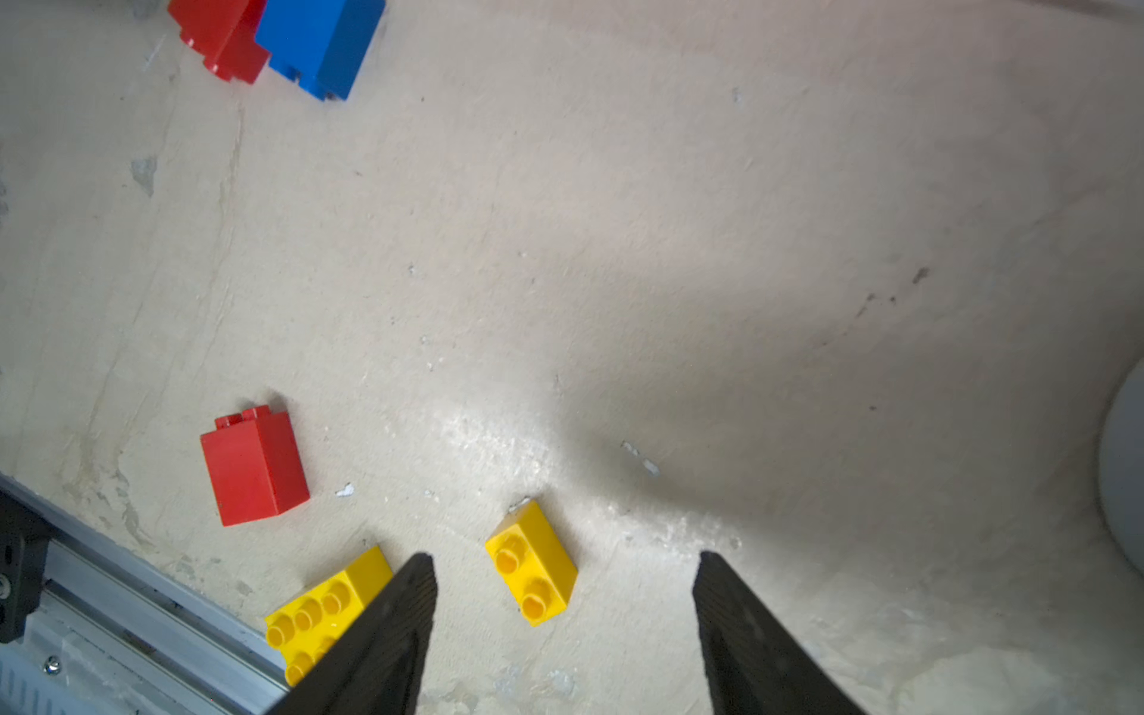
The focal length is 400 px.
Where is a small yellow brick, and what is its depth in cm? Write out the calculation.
Position in the image: (532, 569)
Edges: (503, 579), (562, 545)
Size in the image = sqrt((562 - 503)^2 + (579 - 545)^2) = 68 px
Actual size: about 2.4 cm
Depth = focal length * actual size / size in the image = 400 * 2.4 / 68 = 14.1 cm
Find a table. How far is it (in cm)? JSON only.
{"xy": [681, 248], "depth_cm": 13.8}
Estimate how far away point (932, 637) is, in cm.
12.9
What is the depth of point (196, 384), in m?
0.191
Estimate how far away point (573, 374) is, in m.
0.150
